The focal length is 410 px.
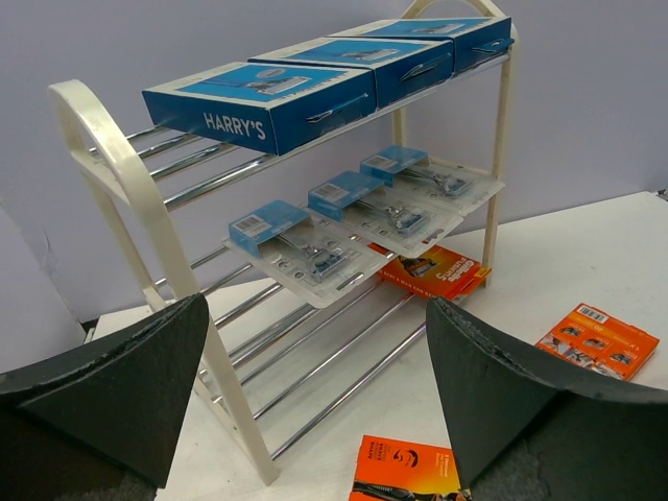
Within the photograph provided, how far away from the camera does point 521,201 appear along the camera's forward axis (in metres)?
0.789

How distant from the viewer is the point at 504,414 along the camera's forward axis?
8.4 centimetres

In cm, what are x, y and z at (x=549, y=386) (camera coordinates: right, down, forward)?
(3.7, 2.2, 6.9)

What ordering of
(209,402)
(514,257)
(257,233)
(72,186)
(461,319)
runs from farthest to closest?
(514,257) → (72,186) → (209,402) → (257,233) → (461,319)

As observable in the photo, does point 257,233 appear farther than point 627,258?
No

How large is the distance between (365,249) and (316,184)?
26.7cm

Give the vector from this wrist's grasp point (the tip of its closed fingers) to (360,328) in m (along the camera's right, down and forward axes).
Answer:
(0.049, 0.095, 0.480)

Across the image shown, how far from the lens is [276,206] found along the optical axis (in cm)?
53.3

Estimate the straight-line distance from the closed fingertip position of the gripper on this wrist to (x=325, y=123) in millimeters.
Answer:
197

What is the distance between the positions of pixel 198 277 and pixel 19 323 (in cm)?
27.2

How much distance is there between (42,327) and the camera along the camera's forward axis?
0.632 m

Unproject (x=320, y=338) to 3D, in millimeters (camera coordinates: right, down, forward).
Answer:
(-16, 127, 624)

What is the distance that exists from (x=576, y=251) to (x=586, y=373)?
73.5 cm

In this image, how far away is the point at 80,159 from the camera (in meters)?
0.341

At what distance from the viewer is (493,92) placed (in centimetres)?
65.2

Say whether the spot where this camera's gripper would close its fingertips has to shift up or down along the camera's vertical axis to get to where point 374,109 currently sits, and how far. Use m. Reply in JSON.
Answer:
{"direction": "up", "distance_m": 0.141}

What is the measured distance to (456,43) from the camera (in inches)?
15.44

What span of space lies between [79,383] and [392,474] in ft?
1.379

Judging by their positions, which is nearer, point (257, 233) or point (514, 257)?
point (257, 233)

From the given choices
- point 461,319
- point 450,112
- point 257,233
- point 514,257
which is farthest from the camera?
point 514,257

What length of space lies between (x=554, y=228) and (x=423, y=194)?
38.3 cm

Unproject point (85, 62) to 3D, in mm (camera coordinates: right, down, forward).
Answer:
(-313, -245, 514)

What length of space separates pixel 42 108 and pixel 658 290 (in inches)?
35.89

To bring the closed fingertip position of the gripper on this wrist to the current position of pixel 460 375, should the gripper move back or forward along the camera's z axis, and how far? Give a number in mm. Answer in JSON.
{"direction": "back", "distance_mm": 38}

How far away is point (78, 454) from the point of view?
73mm

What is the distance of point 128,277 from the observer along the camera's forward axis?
0.709 metres

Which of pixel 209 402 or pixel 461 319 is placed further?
pixel 209 402
